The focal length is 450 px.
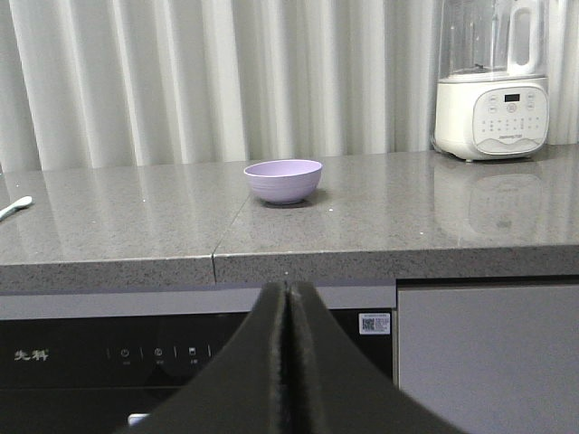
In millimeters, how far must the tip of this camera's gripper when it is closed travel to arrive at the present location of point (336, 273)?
432

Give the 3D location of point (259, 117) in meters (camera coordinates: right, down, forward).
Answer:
(-0.078, -0.221, 1.167)

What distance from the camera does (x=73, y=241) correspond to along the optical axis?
2.091 ft

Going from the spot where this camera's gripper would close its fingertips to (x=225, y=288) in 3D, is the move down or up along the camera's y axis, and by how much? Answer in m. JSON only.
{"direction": "down", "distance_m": 0.080}

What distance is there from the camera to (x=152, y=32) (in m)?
1.131

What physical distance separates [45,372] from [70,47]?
84.3 cm

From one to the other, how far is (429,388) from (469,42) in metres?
0.740

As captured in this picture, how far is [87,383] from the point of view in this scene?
2.073 feet

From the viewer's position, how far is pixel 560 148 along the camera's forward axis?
1.022 m

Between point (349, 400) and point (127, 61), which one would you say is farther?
point (127, 61)

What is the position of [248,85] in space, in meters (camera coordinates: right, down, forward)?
(-0.103, -0.297, 1.135)

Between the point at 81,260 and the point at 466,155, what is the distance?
0.753 metres

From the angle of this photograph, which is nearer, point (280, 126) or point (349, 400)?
point (349, 400)

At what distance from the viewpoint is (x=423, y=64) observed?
108.0 cm

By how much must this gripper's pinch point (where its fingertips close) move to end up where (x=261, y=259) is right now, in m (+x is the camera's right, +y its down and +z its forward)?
(-0.034, 0.038, 0.425)

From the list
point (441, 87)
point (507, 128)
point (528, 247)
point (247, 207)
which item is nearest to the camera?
point (528, 247)

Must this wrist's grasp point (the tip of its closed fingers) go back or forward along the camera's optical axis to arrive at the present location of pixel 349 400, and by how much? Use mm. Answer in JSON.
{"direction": "back", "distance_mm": 54}

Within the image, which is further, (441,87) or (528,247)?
(441,87)

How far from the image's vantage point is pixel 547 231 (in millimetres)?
553

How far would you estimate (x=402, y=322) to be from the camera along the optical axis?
57.0 cm

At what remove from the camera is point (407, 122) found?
3.768 ft

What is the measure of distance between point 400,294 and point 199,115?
31.16 inches

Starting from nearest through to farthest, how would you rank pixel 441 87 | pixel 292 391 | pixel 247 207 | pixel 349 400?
pixel 349 400, pixel 292 391, pixel 247 207, pixel 441 87

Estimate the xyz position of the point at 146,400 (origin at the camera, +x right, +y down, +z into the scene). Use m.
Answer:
(-0.200, 0.276, 0.633)

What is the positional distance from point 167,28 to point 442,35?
2.137 ft

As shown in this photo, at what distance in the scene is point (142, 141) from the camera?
1.179m

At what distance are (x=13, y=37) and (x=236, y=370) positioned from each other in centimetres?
138.6
